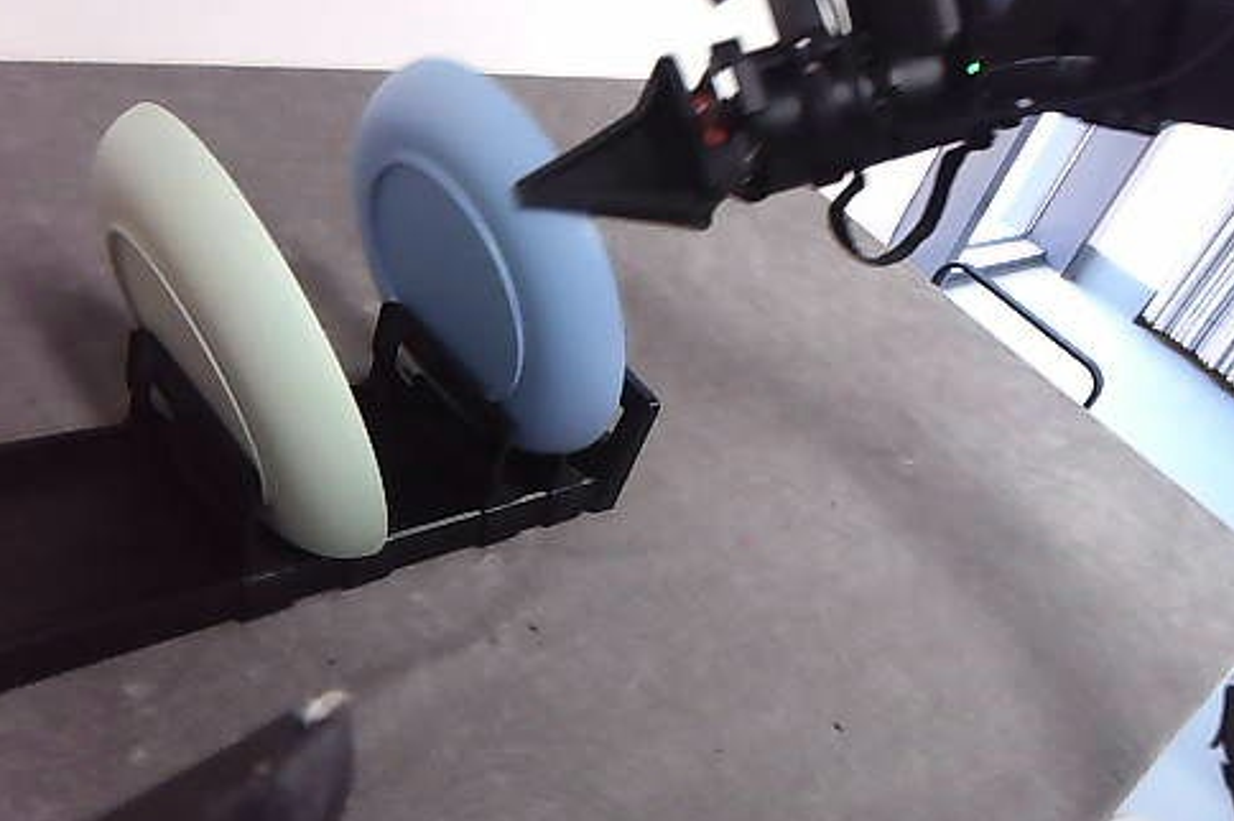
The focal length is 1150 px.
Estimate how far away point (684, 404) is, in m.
0.776
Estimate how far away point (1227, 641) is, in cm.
84.3
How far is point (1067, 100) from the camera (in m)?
0.462
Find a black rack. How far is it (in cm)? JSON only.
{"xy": [103, 539], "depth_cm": 49.8}
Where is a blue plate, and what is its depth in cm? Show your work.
Location: (511, 284)
Edge pixels: (392, 77), (587, 445)
Size in pixels = √((587 − 392)² + (445 − 77)²) = 416 px
Physical size ≈ 18.4 cm
Depth = focal length × physical size / size in pixels = 1150 × 18.4 / 416 = 50.9 cm
